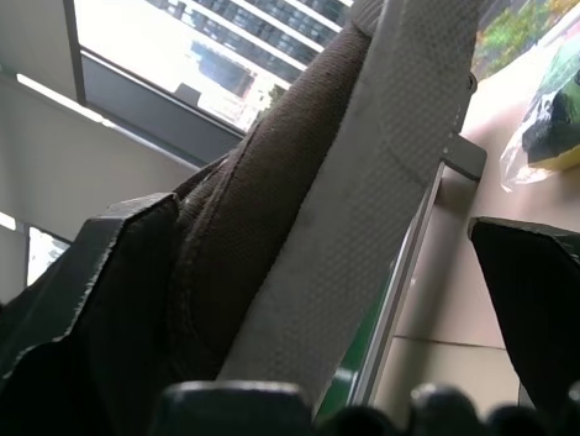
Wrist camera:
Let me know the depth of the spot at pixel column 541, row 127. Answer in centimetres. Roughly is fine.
42 centimetres

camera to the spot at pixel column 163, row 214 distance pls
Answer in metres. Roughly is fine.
0.09 metres

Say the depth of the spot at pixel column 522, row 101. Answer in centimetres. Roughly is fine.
58 centimetres

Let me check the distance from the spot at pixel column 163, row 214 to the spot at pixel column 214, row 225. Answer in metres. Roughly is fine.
0.01 metres

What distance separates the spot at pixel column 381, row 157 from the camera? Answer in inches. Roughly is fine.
3 inches

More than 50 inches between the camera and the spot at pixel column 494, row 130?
no

